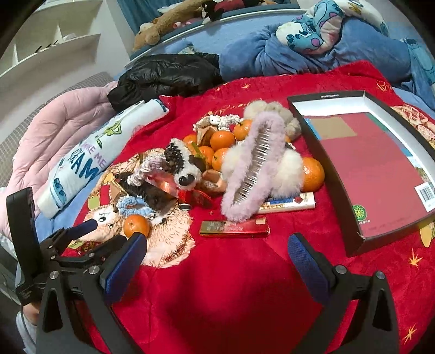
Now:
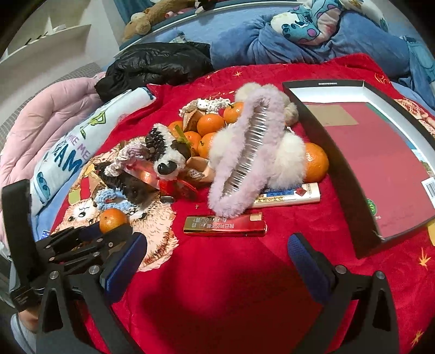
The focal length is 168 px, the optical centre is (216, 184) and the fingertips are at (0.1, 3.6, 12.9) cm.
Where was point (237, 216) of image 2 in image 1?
[245, 220]
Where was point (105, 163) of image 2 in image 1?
[126, 173]
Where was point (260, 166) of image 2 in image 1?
[264, 179]
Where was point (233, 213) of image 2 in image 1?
[241, 217]
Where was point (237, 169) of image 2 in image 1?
[245, 181]
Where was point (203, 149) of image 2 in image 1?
[216, 163]
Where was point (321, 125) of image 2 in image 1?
[318, 140]
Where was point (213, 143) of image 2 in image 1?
[225, 158]
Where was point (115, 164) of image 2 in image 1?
[138, 175]
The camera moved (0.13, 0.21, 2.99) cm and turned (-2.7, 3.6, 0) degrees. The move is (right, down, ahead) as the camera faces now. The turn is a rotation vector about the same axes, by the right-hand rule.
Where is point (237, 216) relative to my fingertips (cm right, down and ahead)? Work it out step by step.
In image 1: (245, 220)
Lens distortion: small
With the camera's turn undone = (245, 220) rotated by (2.7, -3.6, 0) degrees = (234, 212)
Disparity in y = 212 − 216 = -4 px, too small to triangulate
Depth by eye ≈ 14.1 cm
Right of the camera = (x − centre x) × depth / focal length = (237 − 216) × 14.1 / 168 = 1.8 cm
Down from the camera = (y − centre y) × depth / focal length = (216 − 184) × 14.1 / 168 = 2.7 cm
From the fingertips = (right, down, depth) − fingertips = (1.8, 2.7, 14.1) − (0.1, 3.6, 12.9) = (1.7, -0.9, 1.2) cm
Between the fingers? maybe
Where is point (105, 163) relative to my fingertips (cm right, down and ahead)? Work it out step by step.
In image 1: (126, 173)
Lens distortion: too large to triangulate
Depth by eye ≈ 22.3 cm
Right of the camera ≈ -17.8 cm
Down from the camera ≈ -3.4 cm
From the fingertips = (right, down, depth) − fingertips = (-17.8, -3.4, 22.3) − (0.1, 3.6, 12.9) = (-17.9, -7.0, 9.4) cm
Between the fingers? no
